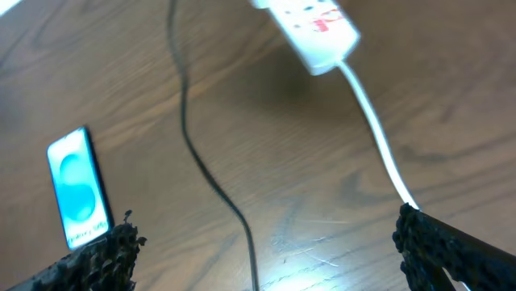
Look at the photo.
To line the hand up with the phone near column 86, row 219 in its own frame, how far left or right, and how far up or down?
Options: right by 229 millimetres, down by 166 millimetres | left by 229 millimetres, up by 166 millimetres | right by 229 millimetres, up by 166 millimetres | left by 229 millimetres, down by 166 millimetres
left by 229 millimetres, down by 166 millimetres

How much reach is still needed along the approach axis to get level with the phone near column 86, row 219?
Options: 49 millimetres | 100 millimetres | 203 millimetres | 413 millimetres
203 millimetres

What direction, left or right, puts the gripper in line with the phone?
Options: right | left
left

